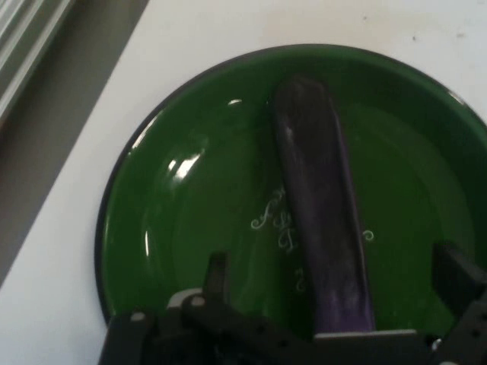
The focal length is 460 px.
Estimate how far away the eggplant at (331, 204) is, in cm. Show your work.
Physical size ≈ 3.5 cm
Opposite edges: (290, 213), (354, 200)
Apparent size = √((354 - 290)² + (213 - 200)²) = 65 px
Distance from the camera = focal length × physical size / apparent size = 460 × 3.5 / 65 = 24.8 cm
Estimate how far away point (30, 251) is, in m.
0.278
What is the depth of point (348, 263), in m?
0.231
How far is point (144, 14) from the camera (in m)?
0.340
